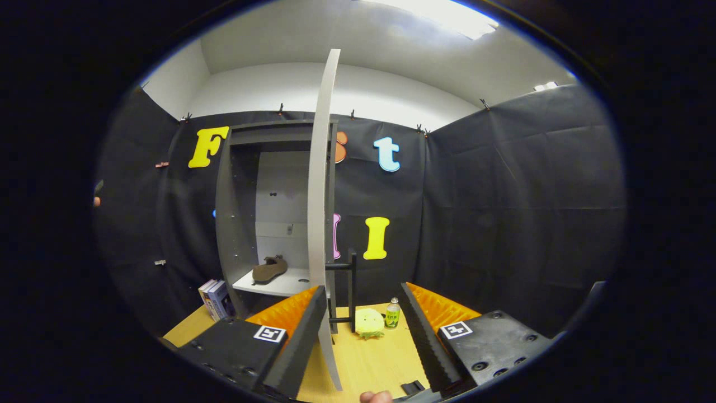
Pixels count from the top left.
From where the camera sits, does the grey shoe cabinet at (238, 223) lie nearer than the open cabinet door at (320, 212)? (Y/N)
N
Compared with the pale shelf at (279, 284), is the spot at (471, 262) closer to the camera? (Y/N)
N
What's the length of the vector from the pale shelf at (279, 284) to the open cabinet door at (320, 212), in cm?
~57.4 cm
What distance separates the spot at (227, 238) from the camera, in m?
It's roughly 0.496 m from the lens.
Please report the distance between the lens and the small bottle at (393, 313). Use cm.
Somewhere near 55.4 cm.
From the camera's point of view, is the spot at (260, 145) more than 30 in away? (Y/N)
N
